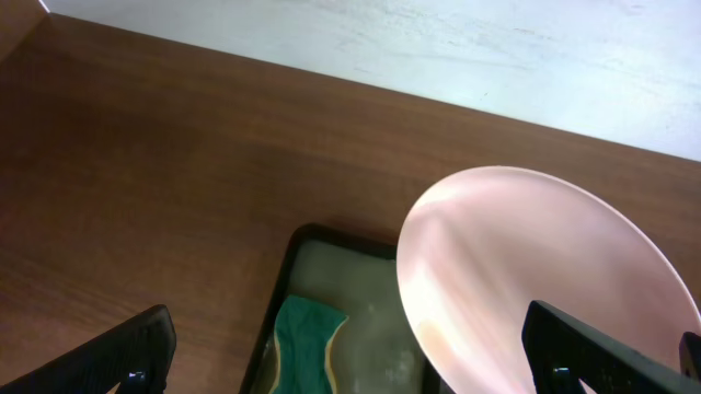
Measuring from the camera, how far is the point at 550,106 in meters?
0.54

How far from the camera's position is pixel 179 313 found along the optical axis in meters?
0.39

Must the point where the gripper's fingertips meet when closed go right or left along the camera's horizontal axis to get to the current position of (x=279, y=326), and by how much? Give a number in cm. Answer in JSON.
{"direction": "left", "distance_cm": 7.4}

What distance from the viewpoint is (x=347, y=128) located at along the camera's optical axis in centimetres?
53.0

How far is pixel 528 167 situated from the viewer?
53.0 centimetres

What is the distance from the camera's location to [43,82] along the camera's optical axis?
515 millimetres

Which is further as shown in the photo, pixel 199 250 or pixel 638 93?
pixel 638 93

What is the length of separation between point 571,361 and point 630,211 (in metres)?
0.57

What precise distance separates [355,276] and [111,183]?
33.4 centimetres

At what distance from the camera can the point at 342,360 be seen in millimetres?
382

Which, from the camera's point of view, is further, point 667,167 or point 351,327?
point 667,167

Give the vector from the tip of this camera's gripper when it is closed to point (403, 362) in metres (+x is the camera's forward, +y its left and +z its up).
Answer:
(0.291, -0.058, -0.147)

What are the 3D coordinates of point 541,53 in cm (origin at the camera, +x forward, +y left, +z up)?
(46.1, -24.9, 18.9)

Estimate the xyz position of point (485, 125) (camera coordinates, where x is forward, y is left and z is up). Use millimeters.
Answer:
(559, -212, 114)

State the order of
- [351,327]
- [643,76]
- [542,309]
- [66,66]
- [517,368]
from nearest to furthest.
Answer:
[542,309], [517,368], [351,327], [643,76], [66,66]

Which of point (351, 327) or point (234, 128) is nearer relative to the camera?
point (351, 327)

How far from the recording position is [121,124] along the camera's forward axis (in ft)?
1.62

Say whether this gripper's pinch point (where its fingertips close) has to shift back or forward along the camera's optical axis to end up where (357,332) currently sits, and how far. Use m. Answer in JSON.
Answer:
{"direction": "forward", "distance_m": 0.301}

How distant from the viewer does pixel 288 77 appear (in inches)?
22.28

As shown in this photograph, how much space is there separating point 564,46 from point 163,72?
56.9 centimetres

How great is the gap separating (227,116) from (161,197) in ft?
0.49

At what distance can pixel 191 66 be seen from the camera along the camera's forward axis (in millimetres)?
557

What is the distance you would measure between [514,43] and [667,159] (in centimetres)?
34.3

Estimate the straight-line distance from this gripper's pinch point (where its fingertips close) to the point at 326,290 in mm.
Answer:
327

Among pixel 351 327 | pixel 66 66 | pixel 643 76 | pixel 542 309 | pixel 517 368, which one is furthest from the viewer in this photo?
pixel 66 66

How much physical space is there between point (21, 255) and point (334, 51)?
0.47 meters

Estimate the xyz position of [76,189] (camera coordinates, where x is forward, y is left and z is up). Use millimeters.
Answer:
(444, 347, 10)
